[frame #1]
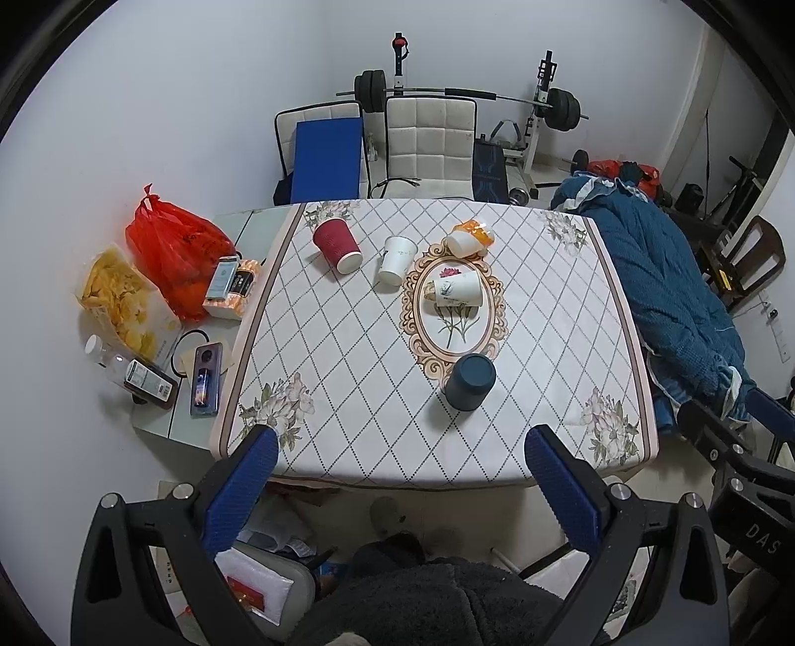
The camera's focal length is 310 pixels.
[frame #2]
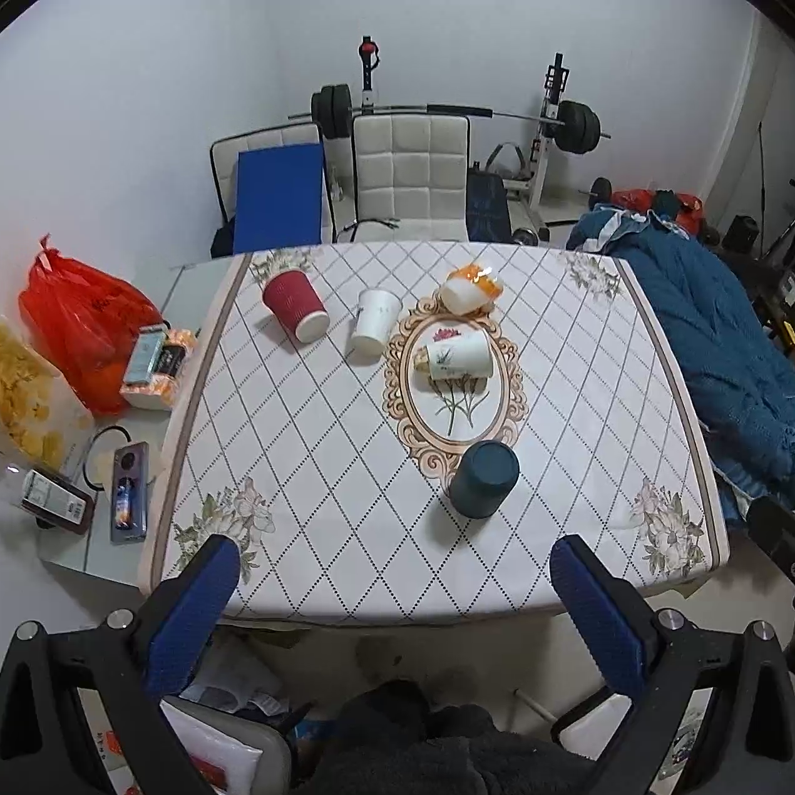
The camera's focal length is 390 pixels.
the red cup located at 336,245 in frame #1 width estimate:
7.7 centimeters
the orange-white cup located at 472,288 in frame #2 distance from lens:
58.2 centimeters
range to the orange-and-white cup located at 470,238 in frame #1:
61.4 centimeters
